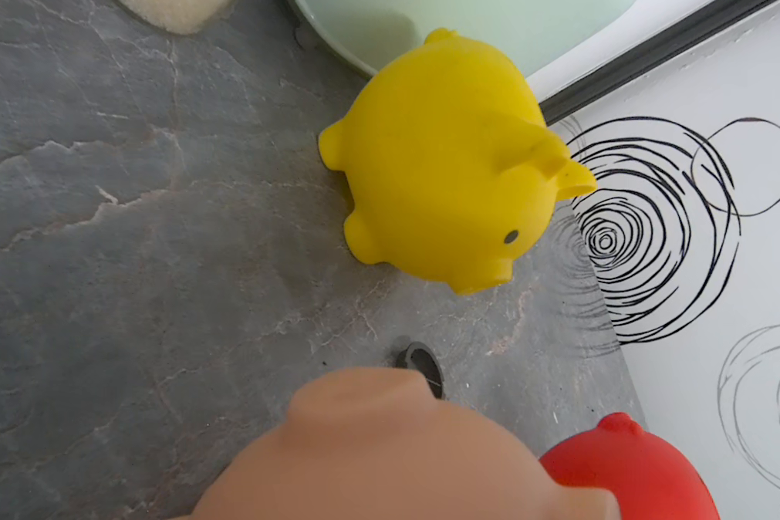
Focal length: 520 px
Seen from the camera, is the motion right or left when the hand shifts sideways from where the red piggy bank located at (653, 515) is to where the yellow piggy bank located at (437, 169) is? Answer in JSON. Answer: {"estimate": "left"}
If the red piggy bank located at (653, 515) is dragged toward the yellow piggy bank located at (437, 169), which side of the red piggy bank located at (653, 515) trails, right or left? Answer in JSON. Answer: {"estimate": "right"}
